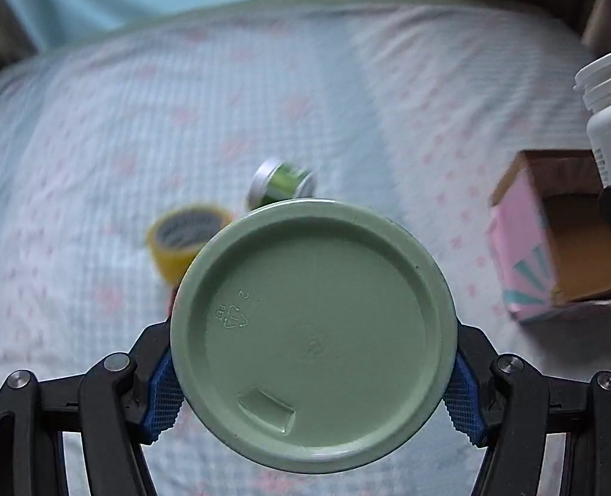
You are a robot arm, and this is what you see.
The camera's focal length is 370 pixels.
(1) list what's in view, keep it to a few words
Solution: green round container, yellow tape roll, small can, open box, white bottle, patterned cloth, gripper fingers
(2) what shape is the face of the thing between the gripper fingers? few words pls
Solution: round, like a disc
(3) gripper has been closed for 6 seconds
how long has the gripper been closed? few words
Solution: 6 seconds
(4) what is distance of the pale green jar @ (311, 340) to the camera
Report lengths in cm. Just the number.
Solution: 8.5
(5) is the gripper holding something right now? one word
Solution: Yes
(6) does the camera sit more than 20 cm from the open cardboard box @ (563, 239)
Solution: yes
